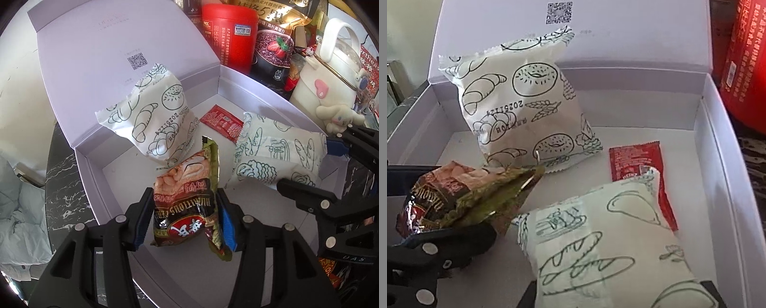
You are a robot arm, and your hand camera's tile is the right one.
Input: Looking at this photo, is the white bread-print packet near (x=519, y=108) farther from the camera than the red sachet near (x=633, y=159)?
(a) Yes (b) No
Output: (b) No
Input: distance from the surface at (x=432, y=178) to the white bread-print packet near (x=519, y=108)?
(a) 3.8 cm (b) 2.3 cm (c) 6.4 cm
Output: (c) 6.4 cm
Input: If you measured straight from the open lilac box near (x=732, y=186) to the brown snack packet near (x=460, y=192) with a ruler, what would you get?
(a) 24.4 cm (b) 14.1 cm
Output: (b) 14.1 cm
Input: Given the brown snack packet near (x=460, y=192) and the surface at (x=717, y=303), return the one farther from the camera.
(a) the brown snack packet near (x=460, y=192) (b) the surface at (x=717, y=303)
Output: (a) the brown snack packet near (x=460, y=192)
